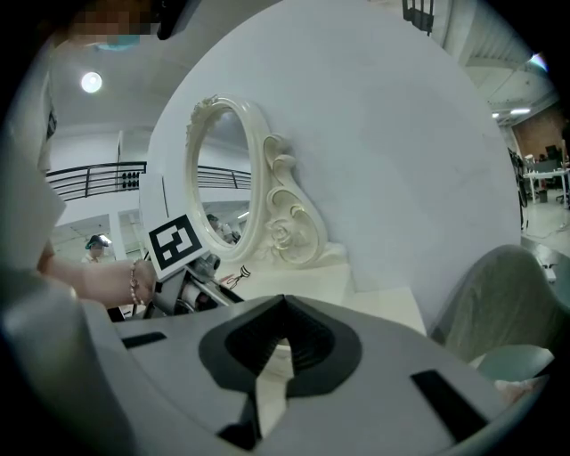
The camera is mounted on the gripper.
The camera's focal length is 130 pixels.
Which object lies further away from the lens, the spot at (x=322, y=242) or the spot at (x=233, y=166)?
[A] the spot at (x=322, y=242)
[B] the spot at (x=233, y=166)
[B]

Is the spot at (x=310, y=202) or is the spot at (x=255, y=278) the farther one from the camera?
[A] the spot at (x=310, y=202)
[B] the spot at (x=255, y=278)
[B]

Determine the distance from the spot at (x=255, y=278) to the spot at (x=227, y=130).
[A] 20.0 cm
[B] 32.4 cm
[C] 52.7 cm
[C]

